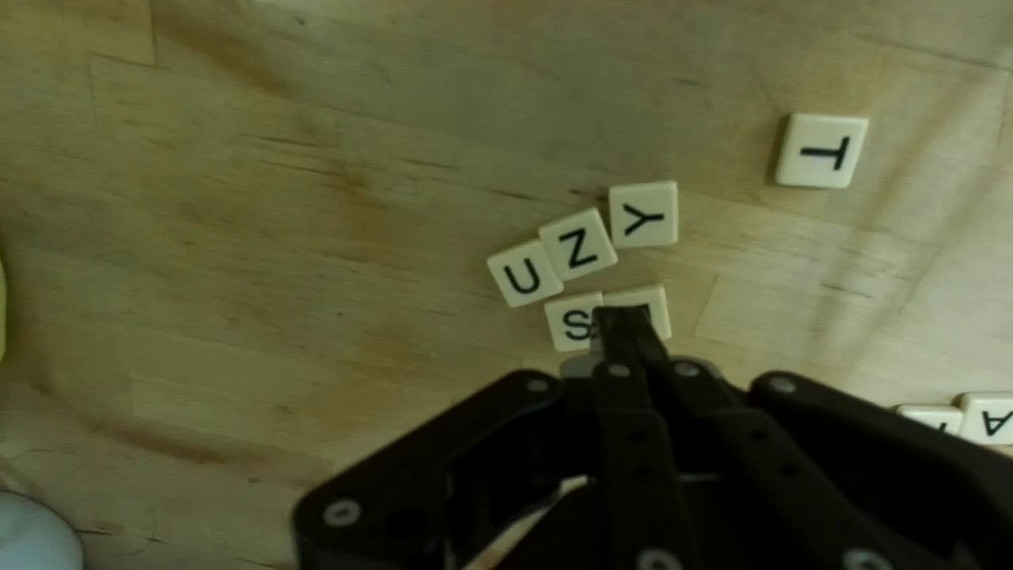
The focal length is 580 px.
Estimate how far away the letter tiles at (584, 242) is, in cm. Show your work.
Real size ≈ 1.8 cm
Opposite edges: (551, 256), (607, 233)
Size in pixels = √((607 − 551)² + (256 − 233)²) = 61 px
Depth = focal length × real size / size in pixels = 580 × 1.8 / 61 = 17.1 cm
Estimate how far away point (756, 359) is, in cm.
19.0
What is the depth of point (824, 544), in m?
0.07
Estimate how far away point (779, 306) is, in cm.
18.0
